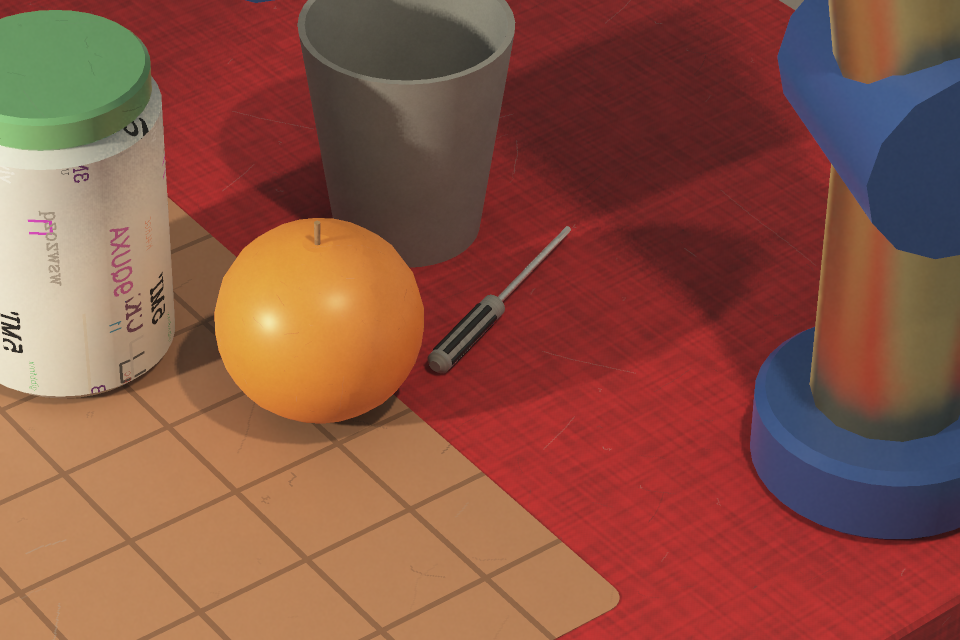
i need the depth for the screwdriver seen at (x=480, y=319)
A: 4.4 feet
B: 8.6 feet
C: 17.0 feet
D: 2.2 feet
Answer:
A
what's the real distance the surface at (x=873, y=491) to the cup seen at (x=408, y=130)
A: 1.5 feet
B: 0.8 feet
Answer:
B
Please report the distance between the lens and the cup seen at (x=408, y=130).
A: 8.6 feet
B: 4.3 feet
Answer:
B
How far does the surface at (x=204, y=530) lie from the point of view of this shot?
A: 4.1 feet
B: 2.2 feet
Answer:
A
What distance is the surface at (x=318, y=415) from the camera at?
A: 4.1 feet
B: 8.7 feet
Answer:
A
